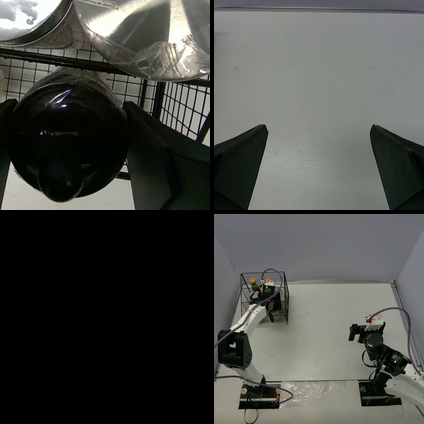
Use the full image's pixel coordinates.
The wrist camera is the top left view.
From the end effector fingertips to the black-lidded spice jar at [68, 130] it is 46 mm.
